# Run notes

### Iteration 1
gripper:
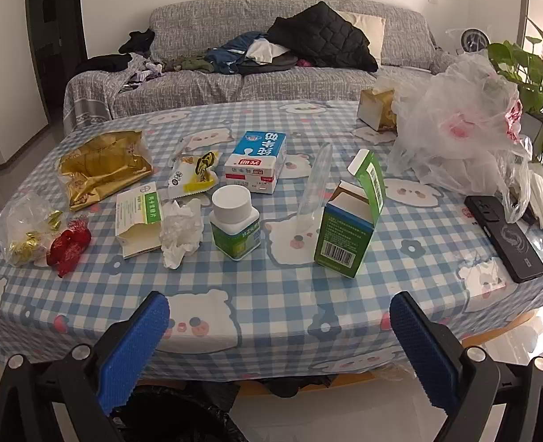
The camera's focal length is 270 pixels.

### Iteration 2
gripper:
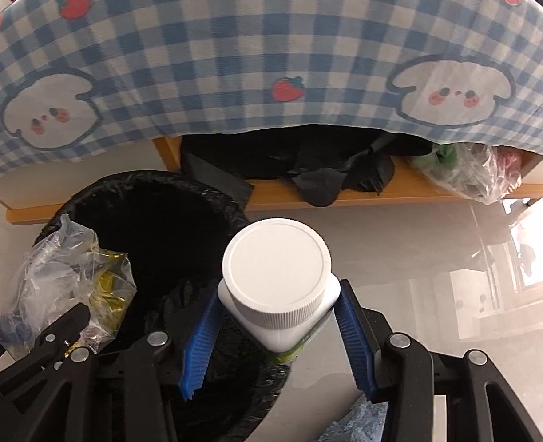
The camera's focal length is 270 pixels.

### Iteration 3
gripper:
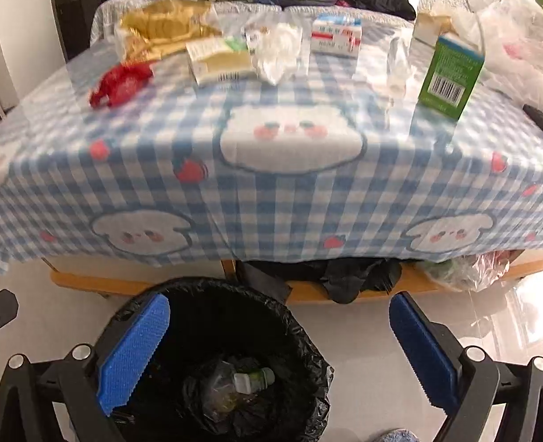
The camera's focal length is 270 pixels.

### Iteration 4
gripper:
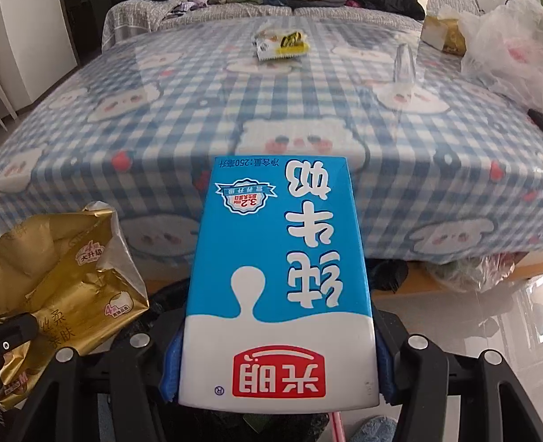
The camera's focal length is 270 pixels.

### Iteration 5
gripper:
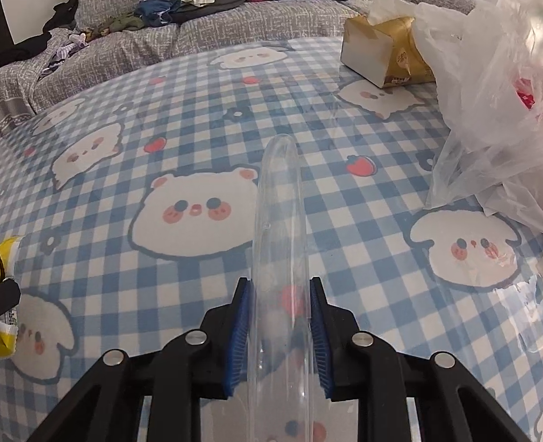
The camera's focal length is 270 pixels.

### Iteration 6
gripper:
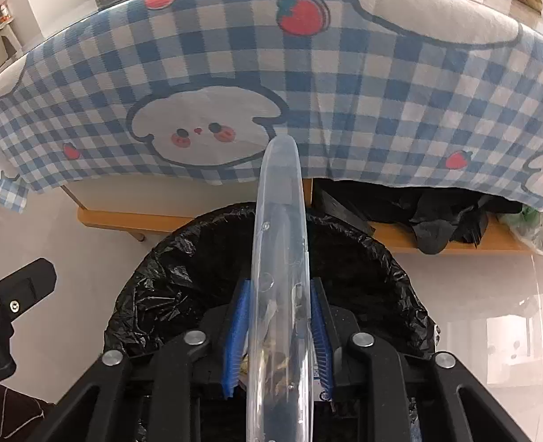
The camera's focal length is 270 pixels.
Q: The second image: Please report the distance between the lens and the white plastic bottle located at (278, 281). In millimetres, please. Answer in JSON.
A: {"value_mm": 86}
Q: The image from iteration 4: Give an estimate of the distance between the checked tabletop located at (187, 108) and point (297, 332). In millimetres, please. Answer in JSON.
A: {"value_mm": 244}
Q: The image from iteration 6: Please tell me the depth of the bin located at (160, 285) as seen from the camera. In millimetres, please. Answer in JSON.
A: {"value_mm": 252}
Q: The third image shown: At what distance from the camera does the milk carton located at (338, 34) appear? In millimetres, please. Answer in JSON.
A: {"value_mm": 280}
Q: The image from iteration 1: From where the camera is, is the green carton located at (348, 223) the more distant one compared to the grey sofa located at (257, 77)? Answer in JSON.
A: {"value": false}
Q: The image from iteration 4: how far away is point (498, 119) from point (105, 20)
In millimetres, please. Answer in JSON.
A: {"value_mm": 1508}
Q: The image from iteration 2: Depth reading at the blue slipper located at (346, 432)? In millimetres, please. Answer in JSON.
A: {"value_mm": 295}
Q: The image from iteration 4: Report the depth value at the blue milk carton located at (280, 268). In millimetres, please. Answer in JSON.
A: {"value_mm": 94}
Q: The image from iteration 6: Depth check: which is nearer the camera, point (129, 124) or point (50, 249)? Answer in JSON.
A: {"value": "point (129, 124)"}
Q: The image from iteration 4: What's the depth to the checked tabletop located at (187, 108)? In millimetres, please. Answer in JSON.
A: {"value_mm": 251}
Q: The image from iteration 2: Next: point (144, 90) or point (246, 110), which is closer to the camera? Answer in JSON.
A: {"value": "point (144, 90)"}
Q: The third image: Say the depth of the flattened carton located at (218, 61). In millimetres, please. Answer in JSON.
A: {"value_mm": 240}
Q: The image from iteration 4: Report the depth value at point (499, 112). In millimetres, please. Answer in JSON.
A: {"value_mm": 260}
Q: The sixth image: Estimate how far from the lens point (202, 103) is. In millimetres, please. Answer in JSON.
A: {"value_mm": 165}
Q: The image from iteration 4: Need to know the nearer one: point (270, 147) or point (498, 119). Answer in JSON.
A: {"value": "point (270, 147)"}
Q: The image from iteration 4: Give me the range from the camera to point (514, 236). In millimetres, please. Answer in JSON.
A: {"value_mm": 267}
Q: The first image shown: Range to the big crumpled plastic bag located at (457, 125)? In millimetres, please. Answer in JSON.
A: {"value_mm": 333}
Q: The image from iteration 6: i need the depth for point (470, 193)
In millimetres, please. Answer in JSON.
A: {"value_mm": 296}
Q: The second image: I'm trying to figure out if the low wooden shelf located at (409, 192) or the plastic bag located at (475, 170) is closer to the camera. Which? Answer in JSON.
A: {"value": "plastic bag"}
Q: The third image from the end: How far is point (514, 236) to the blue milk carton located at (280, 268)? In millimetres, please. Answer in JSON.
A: {"value_mm": 374}
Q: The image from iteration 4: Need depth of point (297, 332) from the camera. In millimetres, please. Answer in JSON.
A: {"value_mm": 80}
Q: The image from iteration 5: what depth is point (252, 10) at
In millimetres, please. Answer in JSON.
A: {"value_mm": 731}
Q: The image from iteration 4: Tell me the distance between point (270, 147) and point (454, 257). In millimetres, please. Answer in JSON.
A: {"value_mm": 288}
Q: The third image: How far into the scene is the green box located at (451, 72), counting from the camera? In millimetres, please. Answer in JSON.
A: {"value_mm": 182}
